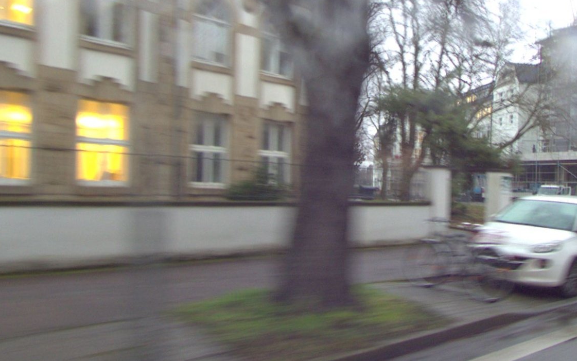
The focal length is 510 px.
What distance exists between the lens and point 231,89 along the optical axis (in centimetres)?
1635

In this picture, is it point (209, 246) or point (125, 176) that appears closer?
point (209, 246)

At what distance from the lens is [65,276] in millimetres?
7349

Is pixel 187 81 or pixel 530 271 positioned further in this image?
pixel 187 81

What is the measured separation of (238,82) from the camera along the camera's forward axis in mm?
16417

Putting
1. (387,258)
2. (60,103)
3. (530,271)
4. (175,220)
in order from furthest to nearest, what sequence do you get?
(60,103)
(387,258)
(175,220)
(530,271)

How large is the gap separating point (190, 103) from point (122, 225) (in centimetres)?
779

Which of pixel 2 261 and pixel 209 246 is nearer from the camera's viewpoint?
pixel 2 261

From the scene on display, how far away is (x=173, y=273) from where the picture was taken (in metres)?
8.11

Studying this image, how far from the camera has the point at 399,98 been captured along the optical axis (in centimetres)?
2164

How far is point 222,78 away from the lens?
16.2 m

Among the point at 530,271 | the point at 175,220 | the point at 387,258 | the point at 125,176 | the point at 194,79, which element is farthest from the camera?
the point at 194,79

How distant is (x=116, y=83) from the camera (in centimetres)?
1422

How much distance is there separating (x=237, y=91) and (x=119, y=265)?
9235mm

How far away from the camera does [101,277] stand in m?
7.66

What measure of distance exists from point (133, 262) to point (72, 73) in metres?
7.24

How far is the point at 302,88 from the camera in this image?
212 inches

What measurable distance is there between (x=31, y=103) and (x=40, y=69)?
2.79 feet

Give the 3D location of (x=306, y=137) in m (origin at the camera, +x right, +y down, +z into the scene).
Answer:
(0.19, -0.43, 5.34)

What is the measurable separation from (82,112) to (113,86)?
1.02m

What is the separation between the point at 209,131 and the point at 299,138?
14.1 metres

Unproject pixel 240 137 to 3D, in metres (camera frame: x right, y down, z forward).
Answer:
(-1.52, -1.32, 16.49)

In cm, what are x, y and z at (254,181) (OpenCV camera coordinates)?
(-64, 2, 976)
